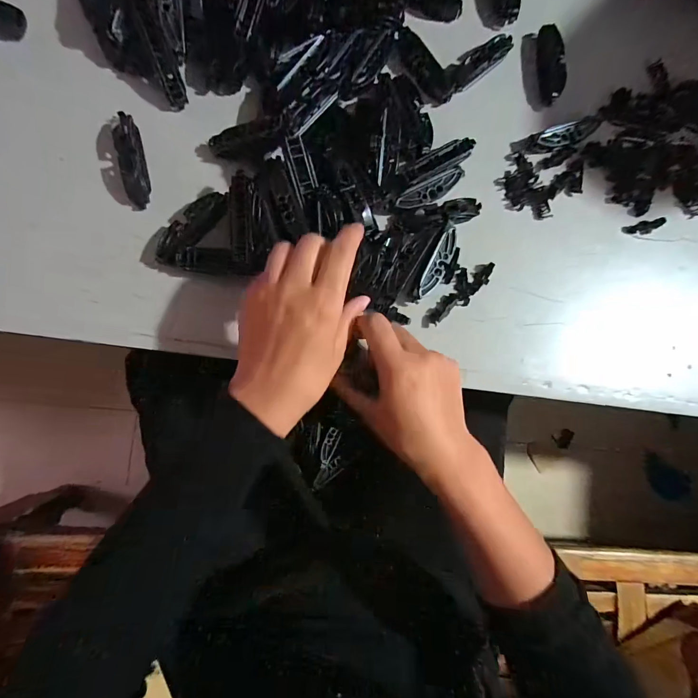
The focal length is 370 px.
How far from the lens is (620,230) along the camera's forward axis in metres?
0.37

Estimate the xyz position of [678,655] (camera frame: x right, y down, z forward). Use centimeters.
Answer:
(47.2, 43.9, 52.8)

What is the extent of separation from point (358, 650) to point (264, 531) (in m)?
0.17

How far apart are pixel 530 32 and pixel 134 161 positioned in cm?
40.1

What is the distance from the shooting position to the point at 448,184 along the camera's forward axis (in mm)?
340

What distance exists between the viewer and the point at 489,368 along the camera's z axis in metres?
0.35

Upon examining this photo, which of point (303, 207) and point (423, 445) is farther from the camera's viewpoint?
point (303, 207)

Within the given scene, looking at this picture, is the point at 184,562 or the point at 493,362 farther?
the point at 184,562

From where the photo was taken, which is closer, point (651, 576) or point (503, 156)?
point (503, 156)

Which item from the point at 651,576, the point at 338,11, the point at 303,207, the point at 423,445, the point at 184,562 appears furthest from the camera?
the point at 651,576

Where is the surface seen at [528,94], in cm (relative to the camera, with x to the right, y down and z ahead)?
(18.0, -25.5, 37.4)

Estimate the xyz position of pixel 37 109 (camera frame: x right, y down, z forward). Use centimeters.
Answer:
(-40.5, -31.1, 48.8)

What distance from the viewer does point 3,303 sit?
0.54 metres

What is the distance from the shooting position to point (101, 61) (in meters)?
0.33

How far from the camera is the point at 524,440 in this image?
3.052 ft

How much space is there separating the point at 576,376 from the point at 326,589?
37.7 cm

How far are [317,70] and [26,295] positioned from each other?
54.4cm

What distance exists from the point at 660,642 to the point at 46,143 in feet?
3.73

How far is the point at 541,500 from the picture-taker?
90.9 centimetres

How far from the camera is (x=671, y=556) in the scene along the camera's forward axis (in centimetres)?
61.0

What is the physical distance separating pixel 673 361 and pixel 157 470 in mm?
568

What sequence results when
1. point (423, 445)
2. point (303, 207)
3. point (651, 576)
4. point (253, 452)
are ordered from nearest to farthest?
point (423, 445)
point (303, 207)
point (253, 452)
point (651, 576)

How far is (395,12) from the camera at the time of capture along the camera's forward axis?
1.164 ft
